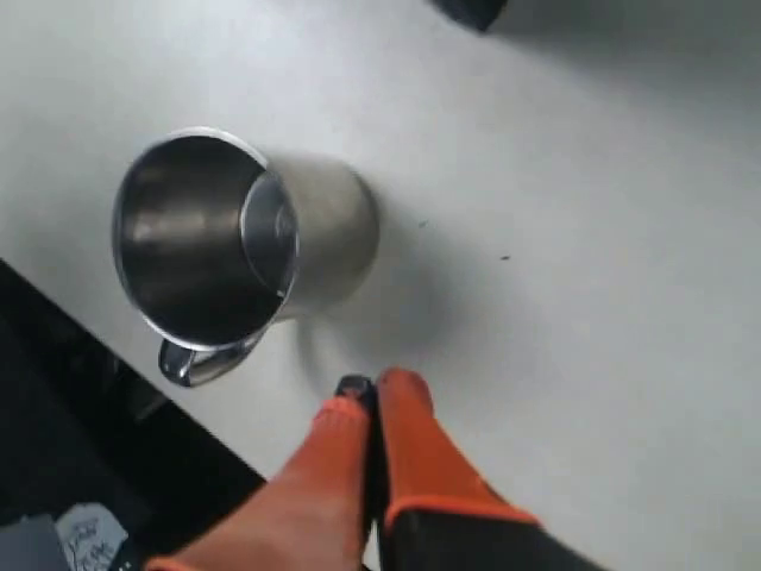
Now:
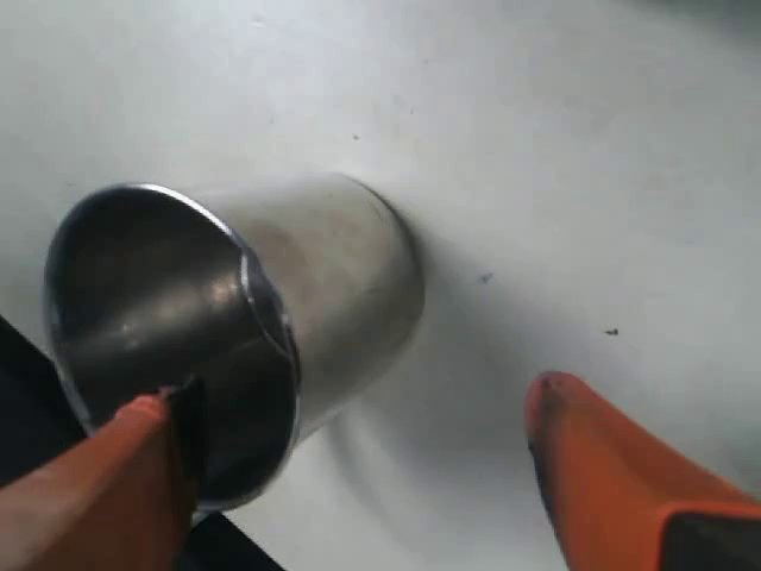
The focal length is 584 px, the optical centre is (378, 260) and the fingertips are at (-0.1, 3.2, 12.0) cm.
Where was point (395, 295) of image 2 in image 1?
[360, 233]
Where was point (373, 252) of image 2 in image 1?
[349, 203]
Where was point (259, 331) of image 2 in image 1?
[245, 259]
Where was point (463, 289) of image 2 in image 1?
[407, 233]
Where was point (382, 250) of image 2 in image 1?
[353, 203]
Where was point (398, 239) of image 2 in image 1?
[363, 198]
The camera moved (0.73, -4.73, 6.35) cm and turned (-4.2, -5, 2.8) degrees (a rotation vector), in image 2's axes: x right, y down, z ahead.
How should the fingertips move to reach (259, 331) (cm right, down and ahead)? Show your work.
Match in image 1: (245, 259)
Lens distortion: small
Without the rotation = (245, 259) rotated by (4.2, 5, -2.8) degrees = (297, 222)
Disparity in y = 222 - 331 = -109 px
Pixels from centre = 222 - 260 = -38 px
Depth = (focal length * move down - pixels from centre * move ahead) / disparity = (584 * (-4.73) - (-38) * 6.35) / (-109) = (-2762.32 - (-241.3)) / (-109) = -2521.02 / (-109) = 23.1 cm
Right of the camera = (x - centre x) * depth / focal length = (259 - 378) * 23.1 / 584 = -4.7 cm
Down from the camera = (y - centre y) * depth / focal length = (331 - 260) * 23.1 / 584 = 2.8 cm
From the fingertips = (right, down, depth) - fingertips = (-4.7, 2.8, 23.1) - (-0.1, 3.2, 12.0) = (-4.6, -0.4, 11.1) cm
Between the fingers? no
